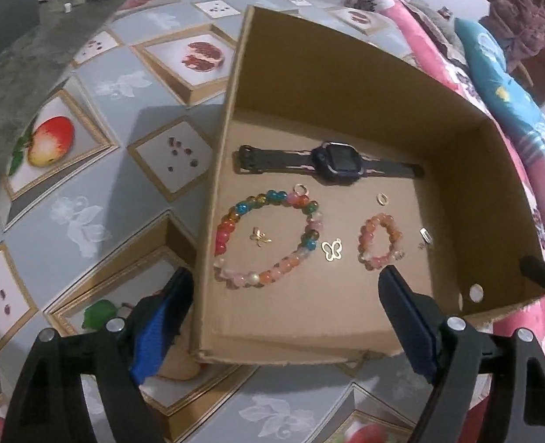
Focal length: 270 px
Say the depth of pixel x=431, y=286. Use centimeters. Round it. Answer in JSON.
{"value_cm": 25}
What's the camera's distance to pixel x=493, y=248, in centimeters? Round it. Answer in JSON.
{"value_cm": 22}
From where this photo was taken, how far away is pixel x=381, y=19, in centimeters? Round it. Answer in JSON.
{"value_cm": 46}
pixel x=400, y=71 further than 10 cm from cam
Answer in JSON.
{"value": true}
